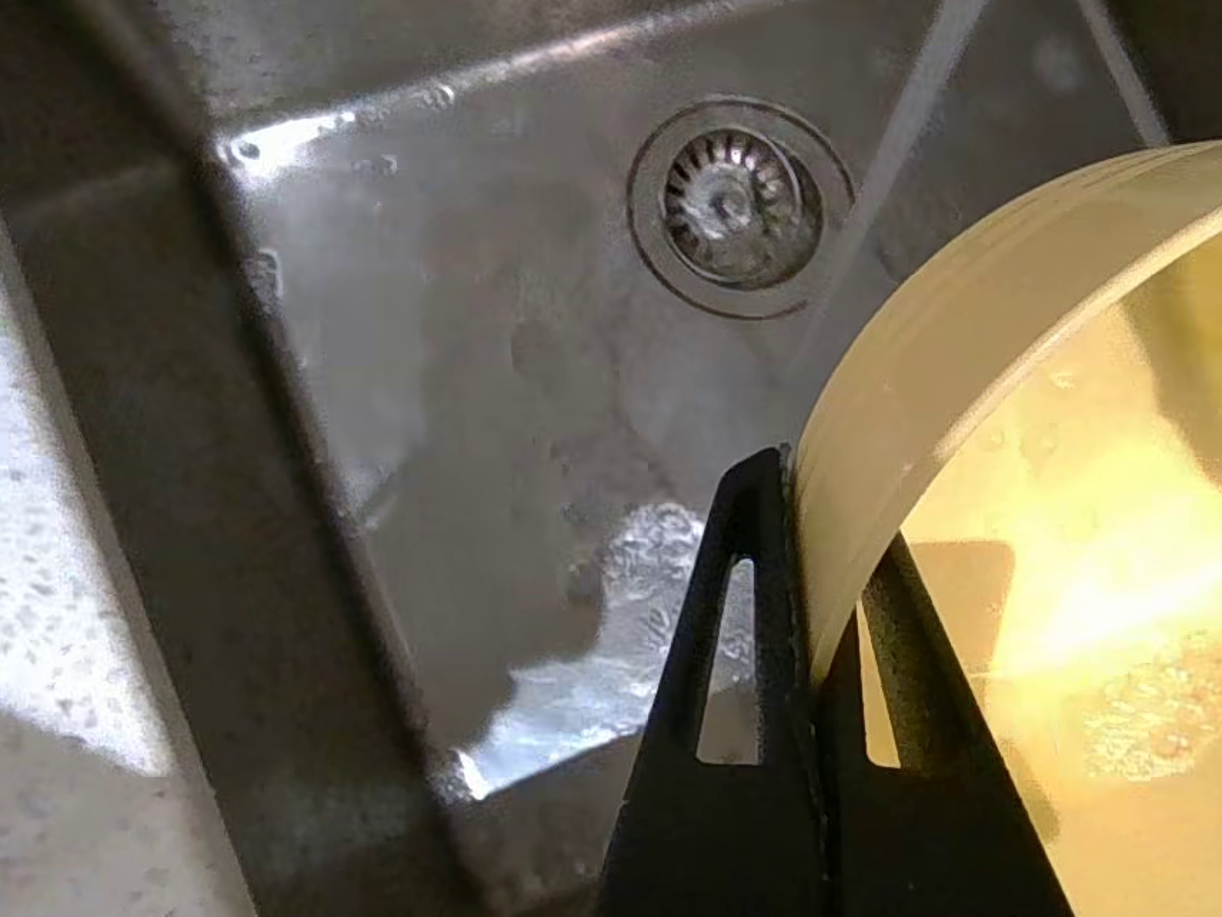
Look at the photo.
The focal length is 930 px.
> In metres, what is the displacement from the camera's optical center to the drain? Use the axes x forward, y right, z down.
(0.473, 0.021, -0.170)
